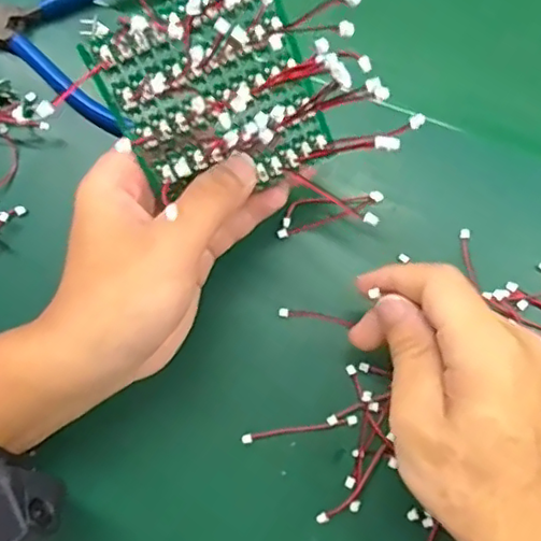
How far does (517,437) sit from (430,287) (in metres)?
0.064

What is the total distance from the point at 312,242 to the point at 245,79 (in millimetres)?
101

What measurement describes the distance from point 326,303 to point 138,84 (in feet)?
0.473

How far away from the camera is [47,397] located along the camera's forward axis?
26.6 cm

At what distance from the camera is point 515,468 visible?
0.744ft

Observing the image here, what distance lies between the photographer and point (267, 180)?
0.289m

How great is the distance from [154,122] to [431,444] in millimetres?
171

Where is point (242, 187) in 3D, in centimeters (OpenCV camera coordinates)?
(-1.2, -3.6, 27.3)

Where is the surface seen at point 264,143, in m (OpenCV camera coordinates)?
(-0.003, -0.056, 0.282)

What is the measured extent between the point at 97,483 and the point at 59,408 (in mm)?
53

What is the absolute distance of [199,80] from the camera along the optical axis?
26.4cm

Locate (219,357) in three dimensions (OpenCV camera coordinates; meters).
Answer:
(-0.026, 0.045, 0.327)

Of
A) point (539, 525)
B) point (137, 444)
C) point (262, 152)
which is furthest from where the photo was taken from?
point (137, 444)

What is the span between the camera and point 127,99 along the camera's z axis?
0.262 m

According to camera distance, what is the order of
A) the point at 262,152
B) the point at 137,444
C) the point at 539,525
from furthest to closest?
the point at 137,444, the point at 262,152, the point at 539,525

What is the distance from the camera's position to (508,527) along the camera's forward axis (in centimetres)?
22.8

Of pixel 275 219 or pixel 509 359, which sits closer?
pixel 509 359

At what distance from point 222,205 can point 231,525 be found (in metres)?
0.160

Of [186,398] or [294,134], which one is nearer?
[294,134]

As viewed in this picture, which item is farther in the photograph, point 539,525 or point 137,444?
point 137,444

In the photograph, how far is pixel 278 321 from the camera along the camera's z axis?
1.082 ft

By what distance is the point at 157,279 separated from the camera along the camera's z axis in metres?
0.252

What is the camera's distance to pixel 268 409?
323mm
